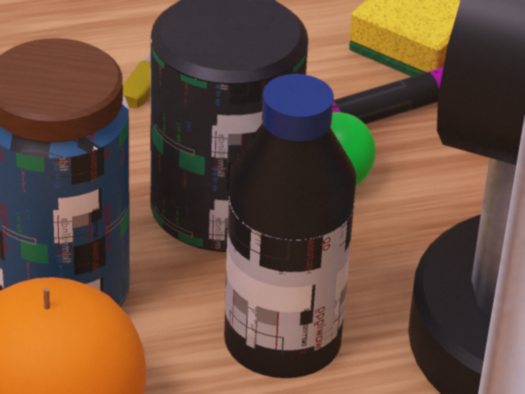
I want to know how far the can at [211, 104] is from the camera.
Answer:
It's roughly 89.0 centimeters from the lens.
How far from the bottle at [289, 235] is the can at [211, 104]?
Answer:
About 9.0 centimeters apart.
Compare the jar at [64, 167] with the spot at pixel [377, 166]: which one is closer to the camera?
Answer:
The jar at [64, 167] is in front.
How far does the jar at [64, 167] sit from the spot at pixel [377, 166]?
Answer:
Around 22.7 centimeters.
